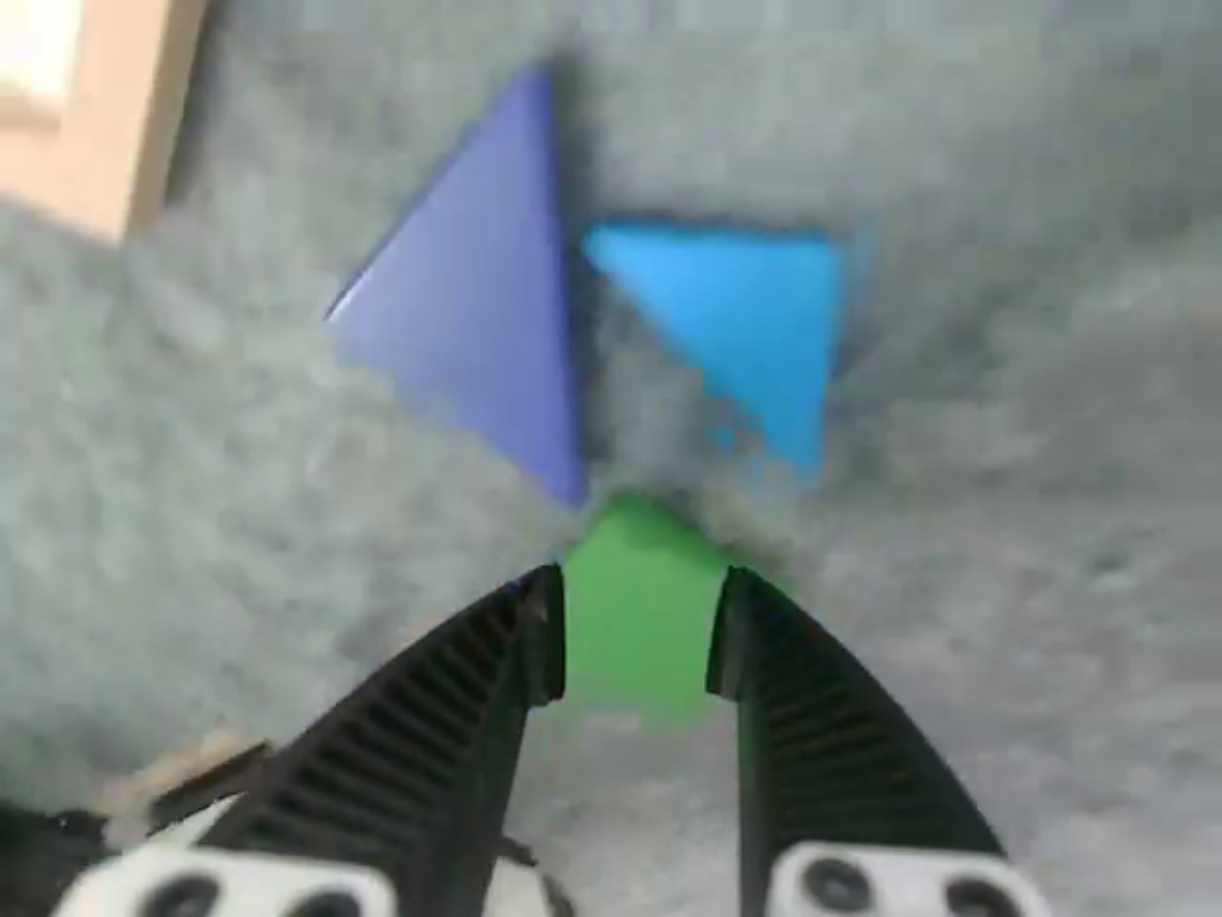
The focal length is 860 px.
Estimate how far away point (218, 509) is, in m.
0.148
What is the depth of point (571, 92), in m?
0.112
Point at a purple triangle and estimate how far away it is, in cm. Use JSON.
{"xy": [455, 306], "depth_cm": 11.8}
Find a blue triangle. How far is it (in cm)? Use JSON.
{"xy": [745, 300], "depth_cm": 11.5}
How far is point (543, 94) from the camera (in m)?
0.109
